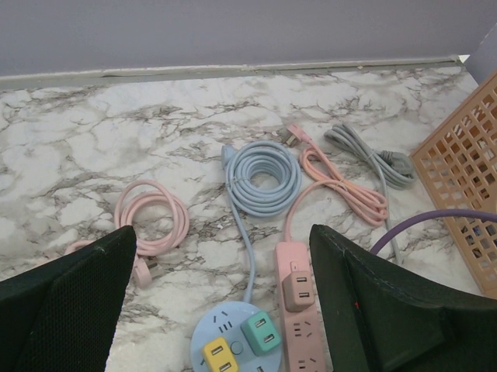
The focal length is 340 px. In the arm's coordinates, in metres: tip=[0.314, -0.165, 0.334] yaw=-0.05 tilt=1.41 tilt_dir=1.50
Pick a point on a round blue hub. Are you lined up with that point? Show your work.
Round blue hub: at (213, 325)
Going straight down, the gripper lands at: (195, 330)
Gap right in the picture ≈ 0.023 m
Gap up in the picture ≈ 0.005 m
Picture right, in the arm's axes = (cos(yaw), sin(yaw)) = (cos(-0.05), sin(-0.05)) = (0.999, -0.050)
Picture up, in the arm's axes = (-sin(yaw), cos(yaw)) = (0.050, 0.999)
Move = gap right * picture right + gap up * picture up = 0.023 * (0.999, -0.050) + 0.005 * (0.050, 0.999) = (0.023, 0.004) m
New position = tip + move = (0.314, -0.165) + (0.023, 0.004) = (0.337, -0.161) m
Length of the move = sqrt(0.023^2 + 0.004^2) = 0.023 m
Lined up (within 0.02 m)? 0.023 >= 0.02, so no
